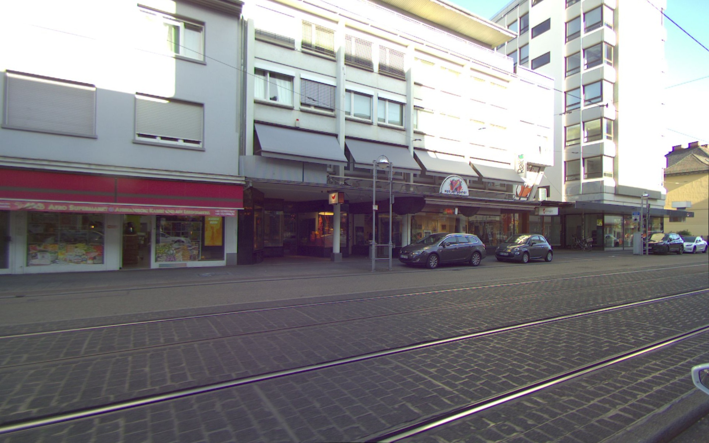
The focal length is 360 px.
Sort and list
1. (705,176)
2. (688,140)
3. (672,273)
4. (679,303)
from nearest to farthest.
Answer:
1. (679,303)
2. (672,273)
3. (705,176)
4. (688,140)

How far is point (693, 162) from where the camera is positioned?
150 feet

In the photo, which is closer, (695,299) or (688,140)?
(695,299)

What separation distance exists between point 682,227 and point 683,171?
6776 mm

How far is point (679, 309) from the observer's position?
6.84 meters

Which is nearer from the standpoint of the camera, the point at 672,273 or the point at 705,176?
the point at 672,273

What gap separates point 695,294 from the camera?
27.7 ft

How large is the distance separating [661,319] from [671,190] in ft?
178

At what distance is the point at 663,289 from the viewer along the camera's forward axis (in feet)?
29.8

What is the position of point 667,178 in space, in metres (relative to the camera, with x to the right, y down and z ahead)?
(40.34, -5.76, 47.26)

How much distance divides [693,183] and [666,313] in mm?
53802

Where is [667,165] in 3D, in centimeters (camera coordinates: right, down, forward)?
(4084, -734, 4779)

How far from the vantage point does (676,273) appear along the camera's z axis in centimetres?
1282

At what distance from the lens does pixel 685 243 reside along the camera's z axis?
30.4m

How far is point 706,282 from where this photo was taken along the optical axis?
408 inches

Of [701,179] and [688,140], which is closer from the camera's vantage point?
[701,179]

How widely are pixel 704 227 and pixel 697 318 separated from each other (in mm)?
53216

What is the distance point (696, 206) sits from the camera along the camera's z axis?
1777 inches

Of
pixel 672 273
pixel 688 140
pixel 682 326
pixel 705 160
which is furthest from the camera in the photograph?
pixel 688 140

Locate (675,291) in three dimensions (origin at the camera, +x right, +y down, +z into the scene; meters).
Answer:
(7.90, 1.60, 9.02)

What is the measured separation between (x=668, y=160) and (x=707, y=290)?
65.6 m

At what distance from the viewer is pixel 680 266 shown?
15.1m

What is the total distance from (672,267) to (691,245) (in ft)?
74.3
